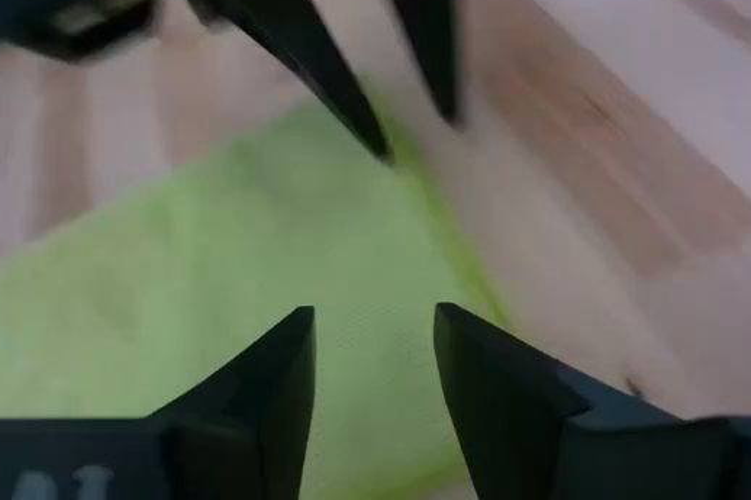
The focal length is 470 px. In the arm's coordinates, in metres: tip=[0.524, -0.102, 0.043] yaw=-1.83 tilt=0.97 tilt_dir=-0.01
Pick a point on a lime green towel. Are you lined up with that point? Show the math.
Lime green towel: pixel (84, 332)
Going straight down, the gripper lands at: (409, 376)
Gap right in the picture ≈ -0.134 m
Gap up in the picture ≈ 0.033 m
Picture right, in the arm's axes = (cos(yaw), sin(yaw)) = (cos(-1.83), sin(-1.83)) = (-0.256, -0.967)
Picture up, in the arm's axes = (-sin(yaw), cos(yaw)) = (0.967, -0.256)
Move = gap right · picture right + gap up · picture up = -0.134 · (-0.256, -0.967) + 0.033 · (0.967, -0.256) = (0.066, 0.121) m
New position = tip + move = (0.524, -0.102) + (0.066, 0.121) = (0.590, 0.019) m
Length of the move = √(0.066² + 0.121²) = 0.138 m
Lined up (within 0.02 m)? 0.138 ≥ 0.02, so no
